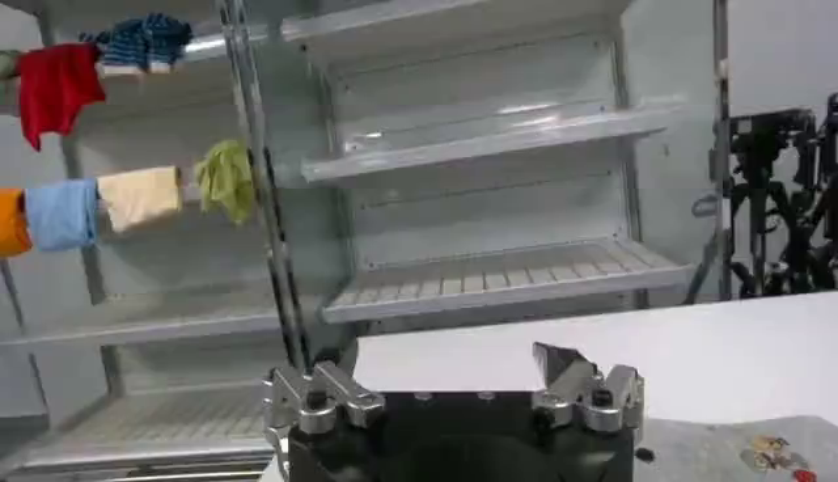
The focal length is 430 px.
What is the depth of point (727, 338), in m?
0.54
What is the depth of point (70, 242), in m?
1.13
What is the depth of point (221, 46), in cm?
108.1
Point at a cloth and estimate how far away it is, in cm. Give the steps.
Position in the image: (62, 201)
Endpoints: (59, 182), (65, 249)
Apparent size = sqrt((65 - 59)**2 + (249 - 182)**2) = 67 px
Physical size ~ 17.8 cm
Depth = focal length * physical size / apparent size = 430 * 17.8 / 67 = 114.2 cm
